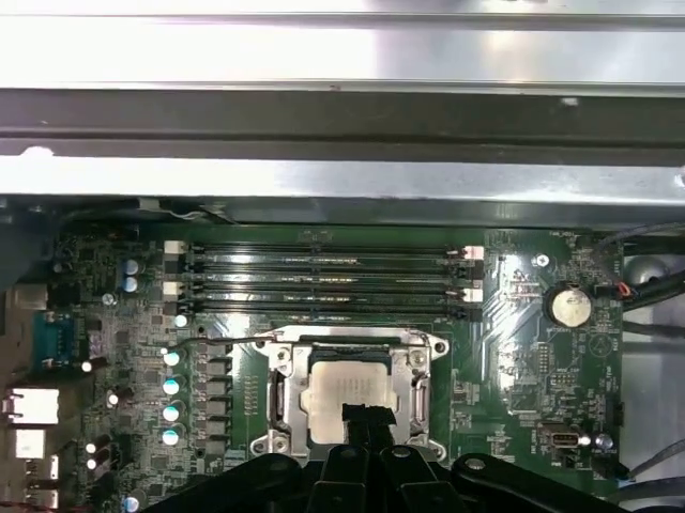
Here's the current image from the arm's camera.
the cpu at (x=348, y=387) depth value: 21.8cm.
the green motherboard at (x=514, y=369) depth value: 22.5cm.
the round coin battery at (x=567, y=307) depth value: 21.8cm.
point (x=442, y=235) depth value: 22.3cm.
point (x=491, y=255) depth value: 22.5cm.
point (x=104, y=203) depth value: 17.0cm.
